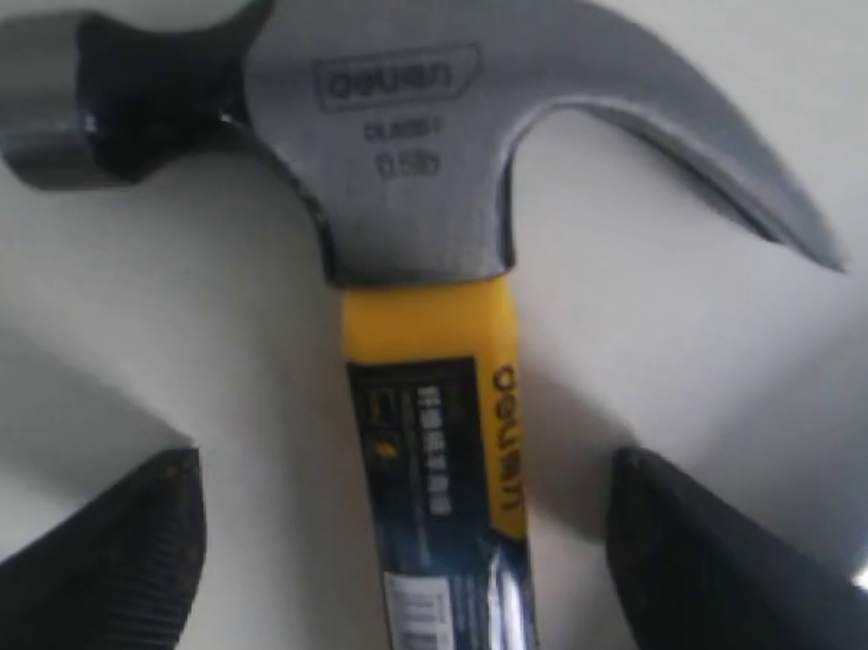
Using the camera on the wrist, should the hand be nudged up or down to point right at the hammer at pixel 392,108? Reply in plain English.
Camera frame says up.

